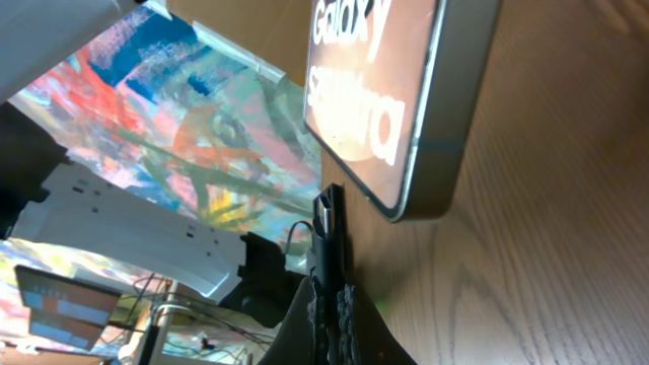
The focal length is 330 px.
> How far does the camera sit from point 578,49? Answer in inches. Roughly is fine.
12 in.
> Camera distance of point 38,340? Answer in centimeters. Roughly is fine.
196 cm.
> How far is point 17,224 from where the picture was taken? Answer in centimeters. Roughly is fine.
25 cm.
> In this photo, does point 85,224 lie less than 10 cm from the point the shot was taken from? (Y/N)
N.
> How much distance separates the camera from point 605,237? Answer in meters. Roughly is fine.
0.23 m.
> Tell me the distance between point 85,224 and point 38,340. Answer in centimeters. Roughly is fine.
243 cm.
